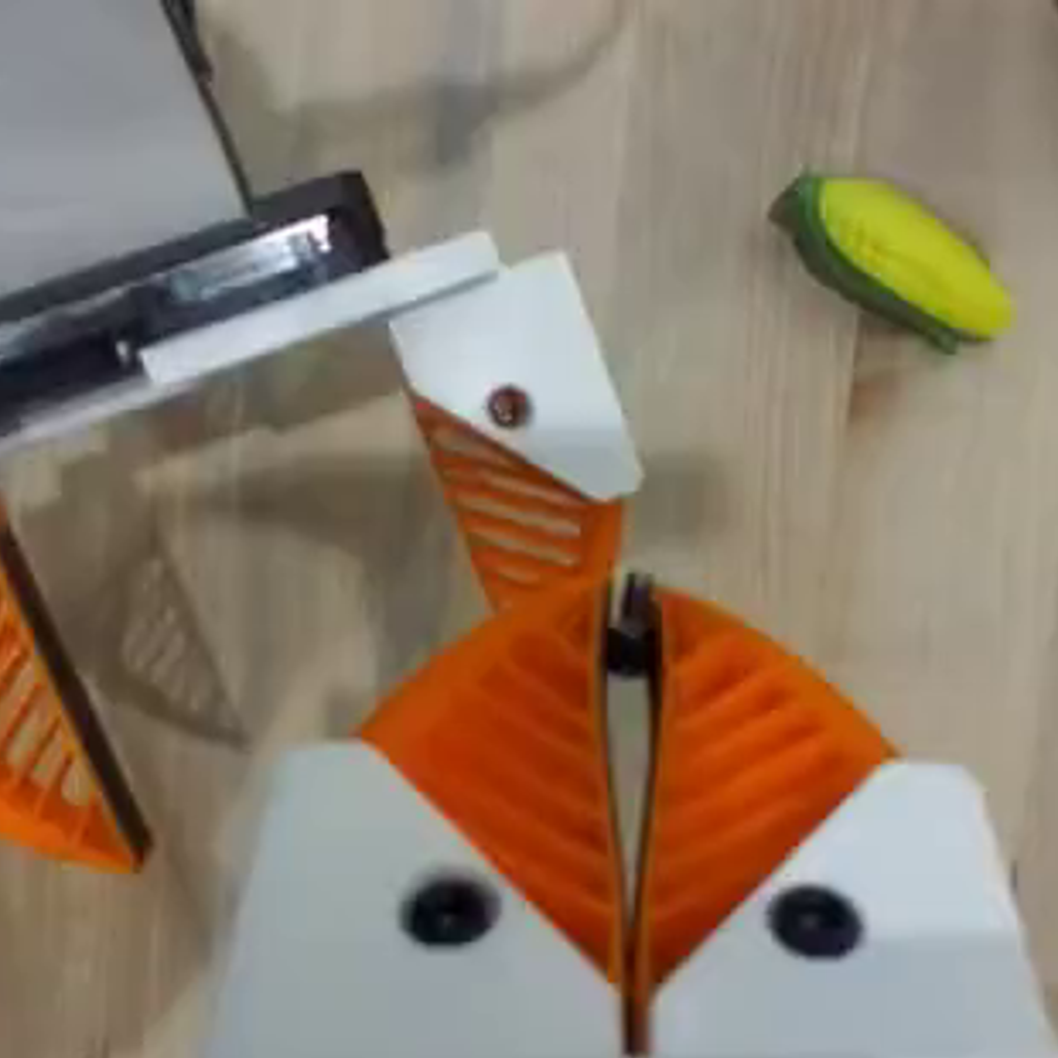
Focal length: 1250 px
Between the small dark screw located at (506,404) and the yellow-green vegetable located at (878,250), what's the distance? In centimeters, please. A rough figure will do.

20 centimeters.

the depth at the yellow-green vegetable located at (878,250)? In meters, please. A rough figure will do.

0.42 meters.

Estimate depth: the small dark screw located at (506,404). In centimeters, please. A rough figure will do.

27 centimeters.

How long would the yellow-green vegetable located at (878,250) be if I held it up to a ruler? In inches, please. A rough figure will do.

4 inches.

